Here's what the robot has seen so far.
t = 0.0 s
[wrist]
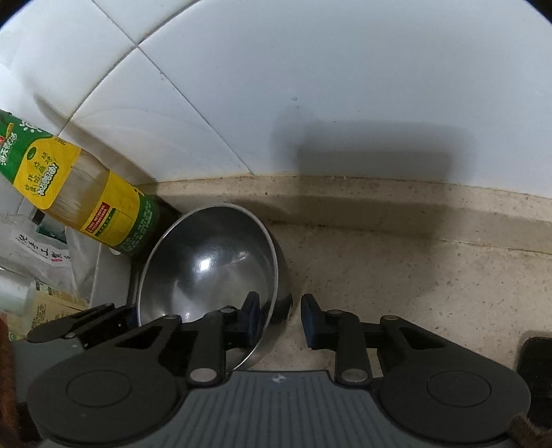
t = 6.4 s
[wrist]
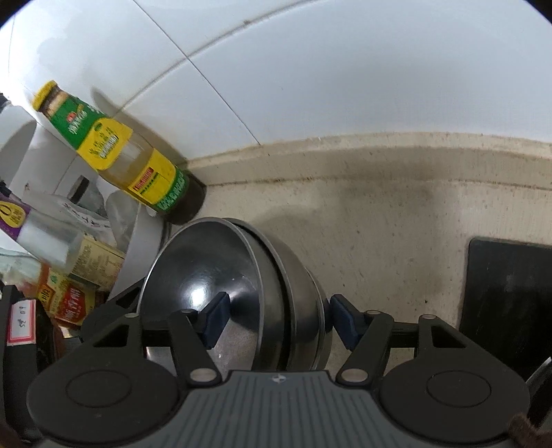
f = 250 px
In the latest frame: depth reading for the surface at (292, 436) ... 4 cm
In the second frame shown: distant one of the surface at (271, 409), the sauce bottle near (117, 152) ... the sauce bottle near (117, 152)
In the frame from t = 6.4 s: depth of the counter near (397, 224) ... 20 cm
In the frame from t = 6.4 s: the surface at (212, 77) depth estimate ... 19 cm
